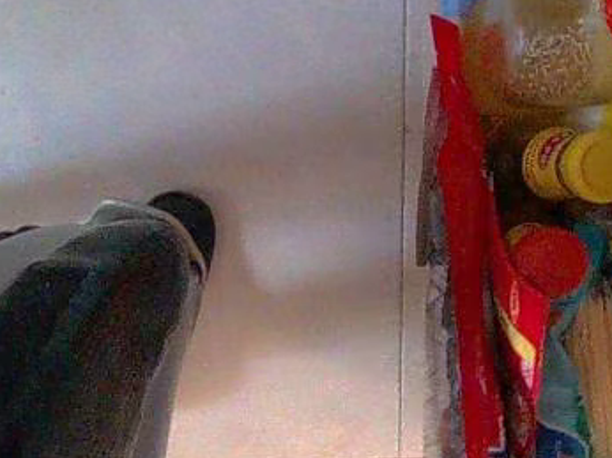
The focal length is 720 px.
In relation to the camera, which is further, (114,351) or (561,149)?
(561,149)

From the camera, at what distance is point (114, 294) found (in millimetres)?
75

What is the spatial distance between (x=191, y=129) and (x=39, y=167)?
132 mm

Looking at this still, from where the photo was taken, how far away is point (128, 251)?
0.271 ft

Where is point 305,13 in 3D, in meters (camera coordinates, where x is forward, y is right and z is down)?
(0.617, 0.000, -0.188)

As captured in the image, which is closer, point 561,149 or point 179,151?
point 561,149

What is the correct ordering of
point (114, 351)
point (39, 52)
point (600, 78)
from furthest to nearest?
point (39, 52), point (600, 78), point (114, 351)

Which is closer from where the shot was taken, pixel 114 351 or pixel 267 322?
pixel 114 351

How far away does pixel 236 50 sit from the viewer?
0.619m

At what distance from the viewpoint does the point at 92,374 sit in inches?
2.75

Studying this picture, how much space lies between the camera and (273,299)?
26.20 inches

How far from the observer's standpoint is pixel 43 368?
0.064 m

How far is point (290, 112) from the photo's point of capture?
63.0 cm

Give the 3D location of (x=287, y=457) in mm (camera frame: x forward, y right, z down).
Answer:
(695, -17, 218)

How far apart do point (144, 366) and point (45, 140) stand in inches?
22.85

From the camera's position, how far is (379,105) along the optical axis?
0.631 m

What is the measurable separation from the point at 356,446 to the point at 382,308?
14.0 centimetres

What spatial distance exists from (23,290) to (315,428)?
2.130 ft

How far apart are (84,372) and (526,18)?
0.314m

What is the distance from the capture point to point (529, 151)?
34.5 cm

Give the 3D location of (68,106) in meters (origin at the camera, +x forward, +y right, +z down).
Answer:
(0.620, -0.201, -0.104)

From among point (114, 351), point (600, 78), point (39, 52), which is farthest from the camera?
point (39, 52)

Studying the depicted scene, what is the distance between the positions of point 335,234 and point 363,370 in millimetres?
136
